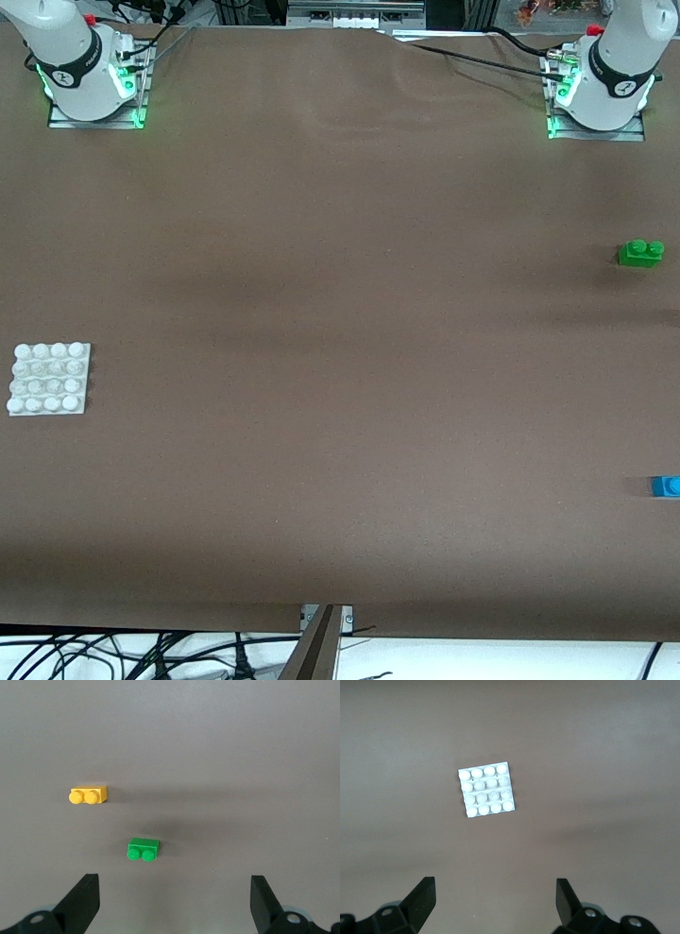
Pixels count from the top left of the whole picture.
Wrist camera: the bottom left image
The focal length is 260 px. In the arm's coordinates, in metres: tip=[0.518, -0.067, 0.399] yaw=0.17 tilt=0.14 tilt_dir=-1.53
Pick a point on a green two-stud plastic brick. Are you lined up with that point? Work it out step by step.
Green two-stud plastic brick: pixel (143, 849)
Going straight down, the gripper lands at: (190, 770)
Offset right in the picture ≈ -0.106 m
Offset up in the picture ≈ -0.164 m
Picture right, in the arm's axes = (cos(yaw), sin(yaw)) = (cos(0.17), sin(0.17)) = (0.986, 0.169)
Picture up, in the arm's axes = (-sin(yaw), cos(yaw)) = (-0.169, 0.986)
Move = offset right × picture right + offset up × picture up = -0.106 × (0.986, 0.169) + (-0.164) × (-0.169, 0.986) = (-0.077, -0.180) m
New position = tip + move = (0.518, -0.067) + (-0.077, -0.180) = (0.441, -0.247) m
Distance to move = √((-0.077)² + (-0.180)²) = 0.196 m
Lined up (within 0.02 m)? 0.196 ≥ 0.02, so no
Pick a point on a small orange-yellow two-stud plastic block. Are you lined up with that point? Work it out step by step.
Small orange-yellow two-stud plastic block: pixel (87, 794)
Going straight down, the gripper lands at: (190, 770)
Offset right in the picture ≈ -0.209 m
Offset up in the picture ≈ -0.038 m
Picture right, in the arm's axes = (cos(yaw), sin(yaw)) = (cos(0.17), sin(0.17)) = (0.986, 0.169)
Picture up, in the arm's axes = (-sin(yaw), cos(yaw)) = (-0.169, 0.986)
Move = offset right × picture right + offset up × picture up = -0.209 × (0.986, 0.169) + (-0.038) × (-0.169, 0.986) = (-0.200, -0.073) m
New position = tip + move = (0.518, -0.067) + (-0.200, -0.073) = (0.318, -0.140) m
Distance to move = √((-0.200)² + (-0.073)²) = 0.213 m
Lined up (within 0.02 m)? 0.213 ≥ 0.02, so no
